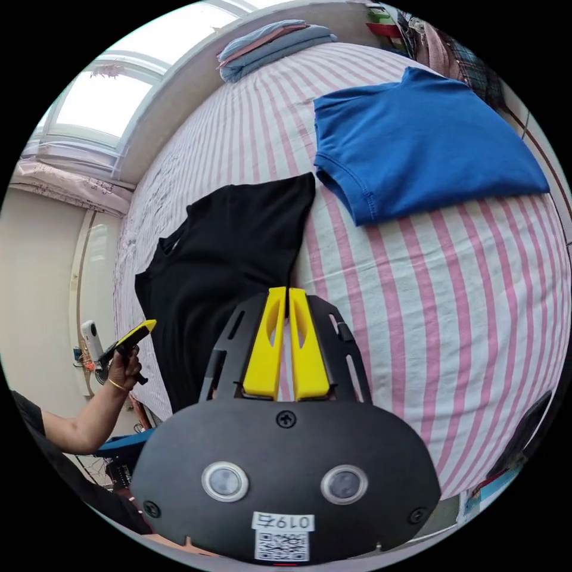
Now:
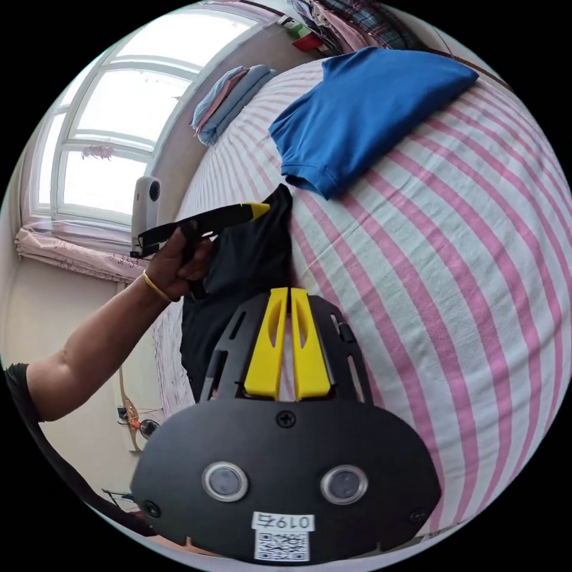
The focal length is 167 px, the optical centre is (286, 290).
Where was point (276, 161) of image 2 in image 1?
[308, 138]
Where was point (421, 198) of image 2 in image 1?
[437, 273]
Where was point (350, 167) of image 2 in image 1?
[394, 208]
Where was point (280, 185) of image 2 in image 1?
[308, 174]
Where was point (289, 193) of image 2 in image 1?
[314, 187]
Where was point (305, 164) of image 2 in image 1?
[346, 169]
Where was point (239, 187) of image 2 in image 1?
[252, 145]
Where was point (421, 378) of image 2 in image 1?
[375, 400]
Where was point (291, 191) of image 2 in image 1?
[316, 185]
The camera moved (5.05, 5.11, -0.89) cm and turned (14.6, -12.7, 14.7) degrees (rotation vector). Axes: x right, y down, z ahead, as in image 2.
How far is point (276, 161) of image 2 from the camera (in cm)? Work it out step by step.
Match in image 1: (308, 138)
Lens distortion: too large to triangulate
Estimated depth ≈ 27.3 cm
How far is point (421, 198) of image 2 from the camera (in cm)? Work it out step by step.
Match in image 1: (437, 273)
Lens distortion: too large to triangulate
Estimated depth ≈ 10.4 cm
